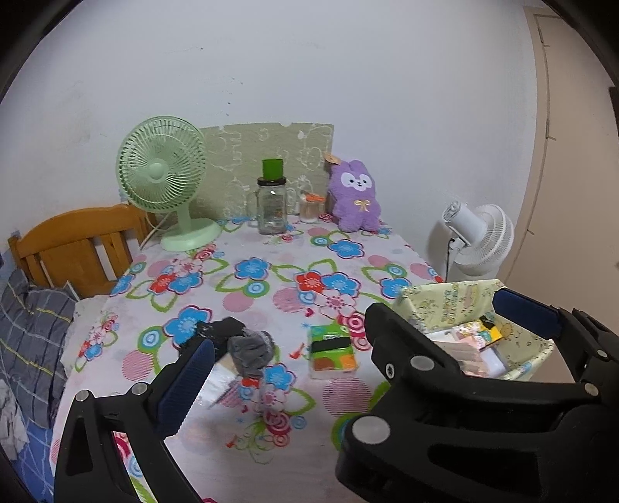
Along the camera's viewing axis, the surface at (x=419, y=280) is 44.8 centimetres out.
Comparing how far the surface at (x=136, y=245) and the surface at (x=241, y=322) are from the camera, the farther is the surface at (x=136, y=245).
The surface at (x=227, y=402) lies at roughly 23.2 centimetres from the camera.
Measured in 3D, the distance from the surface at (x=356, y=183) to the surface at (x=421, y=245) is 45.3 centimetres.
